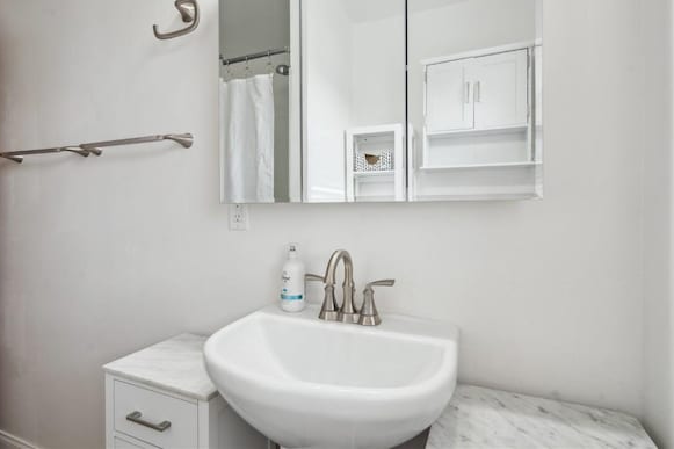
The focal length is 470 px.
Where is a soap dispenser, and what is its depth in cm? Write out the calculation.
Position in the image: (292, 282)
Edges: (292, 311), (294, 243)
Span in the image = sqrt((294 - 292)**2 + (311 - 243)**2) = 68 px
Real span ~ 17.1 cm
Depth = focal length * real span / span in the image = 470 * 17.1 / 68 = 118.2 cm
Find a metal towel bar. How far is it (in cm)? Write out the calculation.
Position in the image: (96, 146)
Edges: (1, 156), (191, 137)
Span in the image = sqrt((191 - 1)**2 + (156 - 137)**2) = 191 px
Real span ~ 62.3 cm
Depth = focal length * real span / span in the image = 470 * 62.3 / 191 = 153.3 cm
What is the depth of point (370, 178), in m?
1.109
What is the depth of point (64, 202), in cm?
165.7
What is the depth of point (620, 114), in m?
0.943
